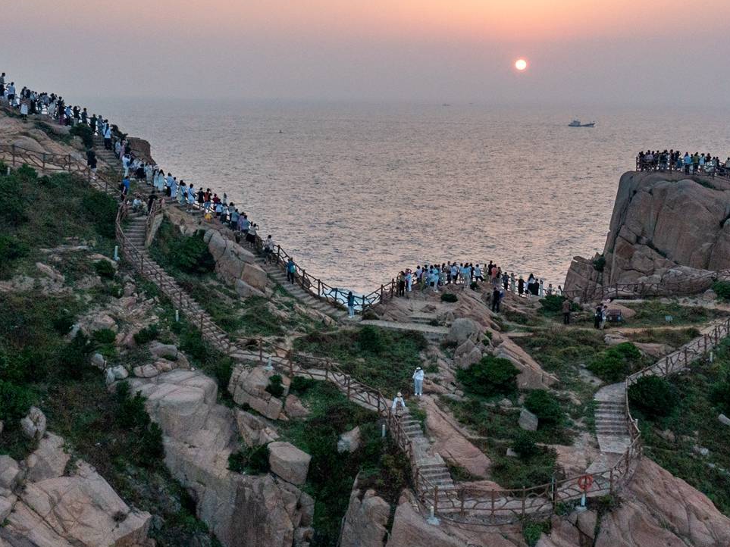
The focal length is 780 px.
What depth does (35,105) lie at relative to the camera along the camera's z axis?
58087 mm

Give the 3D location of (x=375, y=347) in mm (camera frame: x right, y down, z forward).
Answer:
(594, 3591, 39162)

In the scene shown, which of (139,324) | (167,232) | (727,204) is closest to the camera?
(139,324)

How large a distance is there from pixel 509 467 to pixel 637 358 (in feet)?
38.2

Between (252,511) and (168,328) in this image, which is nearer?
(252,511)

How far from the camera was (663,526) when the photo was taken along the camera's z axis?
90.8 ft

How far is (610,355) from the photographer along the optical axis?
38.3 metres

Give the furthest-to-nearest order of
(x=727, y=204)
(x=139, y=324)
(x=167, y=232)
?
1. (x=727, y=204)
2. (x=167, y=232)
3. (x=139, y=324)

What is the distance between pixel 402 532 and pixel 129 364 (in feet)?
48.6

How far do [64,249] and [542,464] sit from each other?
83.9 ft

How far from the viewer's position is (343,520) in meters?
29.4

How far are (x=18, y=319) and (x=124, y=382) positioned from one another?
18.2 ft

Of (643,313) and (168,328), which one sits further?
(643,313)

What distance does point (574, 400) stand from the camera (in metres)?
35.4

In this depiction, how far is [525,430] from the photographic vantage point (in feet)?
109

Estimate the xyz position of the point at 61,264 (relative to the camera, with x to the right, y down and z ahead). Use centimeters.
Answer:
(-1460, -55, 3925)

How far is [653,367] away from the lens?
37.1 metres

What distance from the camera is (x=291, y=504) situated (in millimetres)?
30483

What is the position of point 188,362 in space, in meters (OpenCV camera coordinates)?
(-7.75, 3.88, 35.98)

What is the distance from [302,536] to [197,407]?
22.7ft

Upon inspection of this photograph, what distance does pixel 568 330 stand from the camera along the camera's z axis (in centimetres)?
4393

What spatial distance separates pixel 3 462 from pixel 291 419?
10441 mm

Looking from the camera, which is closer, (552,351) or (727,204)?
(552,351)
